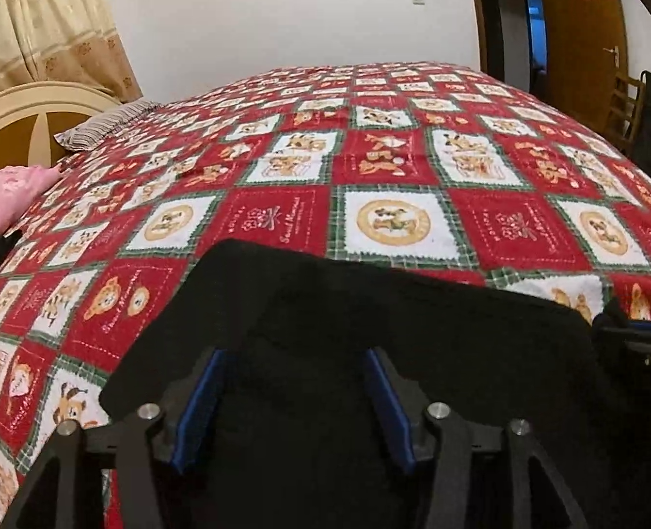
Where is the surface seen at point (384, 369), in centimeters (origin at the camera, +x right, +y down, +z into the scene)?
(2.1, 3.5, 9.5)

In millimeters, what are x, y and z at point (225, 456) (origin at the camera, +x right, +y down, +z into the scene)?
(-36, 74, 91)

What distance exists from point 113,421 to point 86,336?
3.10 inches

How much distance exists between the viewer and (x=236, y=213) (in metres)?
0.23

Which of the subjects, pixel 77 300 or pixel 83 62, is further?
pixel 83 62

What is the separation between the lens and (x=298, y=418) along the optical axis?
10.3 centimetres

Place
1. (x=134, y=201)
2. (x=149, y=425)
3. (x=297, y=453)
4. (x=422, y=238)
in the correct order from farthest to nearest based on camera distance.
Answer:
(x=134, y=201), (x=422, y=238), (x=297, y=453), (x=149, y=425)

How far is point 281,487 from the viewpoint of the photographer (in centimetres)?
8.3

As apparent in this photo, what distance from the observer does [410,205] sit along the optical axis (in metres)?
0.21

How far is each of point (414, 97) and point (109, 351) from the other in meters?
0.56

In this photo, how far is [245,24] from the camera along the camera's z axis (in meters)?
1.65

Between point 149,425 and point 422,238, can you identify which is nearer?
point 149,425

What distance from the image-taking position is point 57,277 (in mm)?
212

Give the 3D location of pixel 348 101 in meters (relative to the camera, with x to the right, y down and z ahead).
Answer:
(0.046, -0.283, 0.460)

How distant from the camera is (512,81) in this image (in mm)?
2784

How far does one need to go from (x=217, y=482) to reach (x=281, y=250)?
0.13m

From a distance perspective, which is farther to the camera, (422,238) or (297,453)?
(422,238)

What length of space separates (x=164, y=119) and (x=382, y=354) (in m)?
1.00

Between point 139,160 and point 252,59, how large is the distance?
6.494ft

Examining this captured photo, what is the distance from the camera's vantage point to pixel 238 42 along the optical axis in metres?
1.74

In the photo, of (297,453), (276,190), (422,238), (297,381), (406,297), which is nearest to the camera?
(297,453)

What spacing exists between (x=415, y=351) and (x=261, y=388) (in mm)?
68

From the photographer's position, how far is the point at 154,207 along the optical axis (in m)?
0.27
